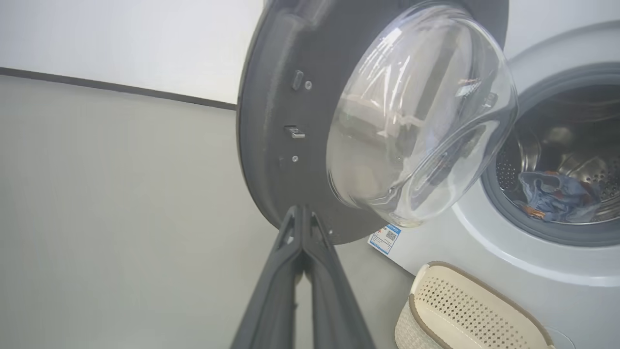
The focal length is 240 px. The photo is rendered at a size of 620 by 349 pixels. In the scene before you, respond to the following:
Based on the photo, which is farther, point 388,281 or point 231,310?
point 388,281

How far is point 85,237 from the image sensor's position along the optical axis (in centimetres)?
54.3

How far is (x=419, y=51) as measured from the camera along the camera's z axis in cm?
22.0

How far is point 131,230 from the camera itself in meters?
0.592

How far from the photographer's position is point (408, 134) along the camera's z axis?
0.241 meters

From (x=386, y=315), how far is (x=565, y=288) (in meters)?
0.366

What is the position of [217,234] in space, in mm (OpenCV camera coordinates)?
(-248, 177, 645)

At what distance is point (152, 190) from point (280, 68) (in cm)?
71.8

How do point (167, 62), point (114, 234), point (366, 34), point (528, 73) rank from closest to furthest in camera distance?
point (366, 34) → point (528, 73) → point (114, 234) → point (167, 62)

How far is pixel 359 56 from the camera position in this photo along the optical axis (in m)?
0.220

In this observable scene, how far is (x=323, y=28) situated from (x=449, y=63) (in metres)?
0.133

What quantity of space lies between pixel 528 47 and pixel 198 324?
0.781 metres

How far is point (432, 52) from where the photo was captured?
22.3cm

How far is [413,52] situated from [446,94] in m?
0.060

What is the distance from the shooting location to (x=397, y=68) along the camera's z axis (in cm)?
22.0

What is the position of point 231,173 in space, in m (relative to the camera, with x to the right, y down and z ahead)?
(-0.293, 0.012, 0.897)

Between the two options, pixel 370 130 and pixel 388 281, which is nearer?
pixel 370 130

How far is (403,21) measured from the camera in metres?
0.215

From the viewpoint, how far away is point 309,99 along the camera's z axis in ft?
0.737

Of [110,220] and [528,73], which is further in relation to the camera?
[110,220]

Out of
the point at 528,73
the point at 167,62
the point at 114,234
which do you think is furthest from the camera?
the point at 167,62

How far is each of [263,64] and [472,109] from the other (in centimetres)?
23.0

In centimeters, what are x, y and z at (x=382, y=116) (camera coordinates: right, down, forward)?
(7.2, -5.3, 23.0)
